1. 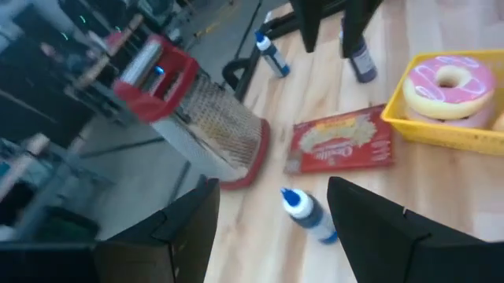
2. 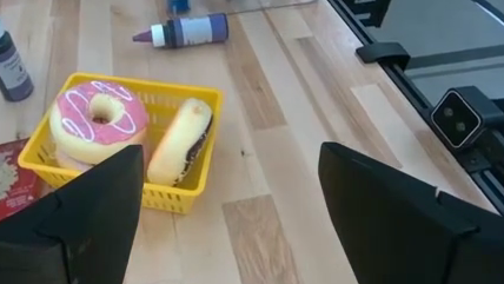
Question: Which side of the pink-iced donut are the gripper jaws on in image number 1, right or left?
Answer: left

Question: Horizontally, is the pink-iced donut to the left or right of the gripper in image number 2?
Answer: left

